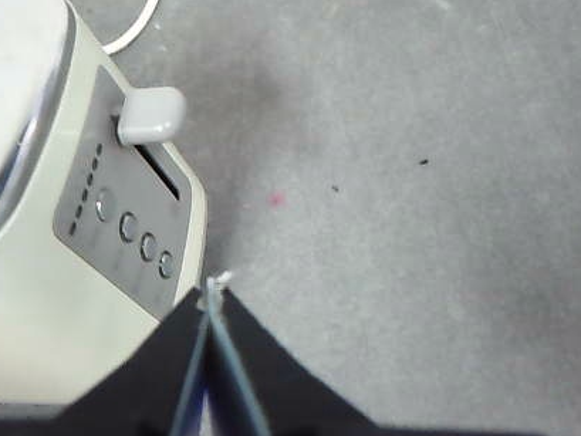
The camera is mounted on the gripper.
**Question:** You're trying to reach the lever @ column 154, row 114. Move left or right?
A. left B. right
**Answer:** A

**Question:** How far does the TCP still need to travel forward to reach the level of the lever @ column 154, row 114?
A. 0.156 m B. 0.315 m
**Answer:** A

